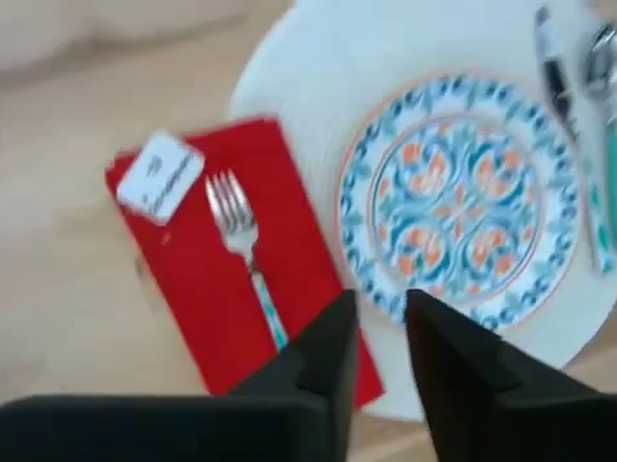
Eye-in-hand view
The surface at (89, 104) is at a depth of 11.1 inches.
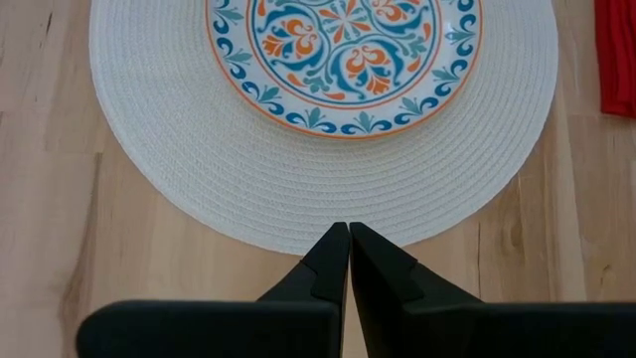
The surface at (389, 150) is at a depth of 9.2 inches.
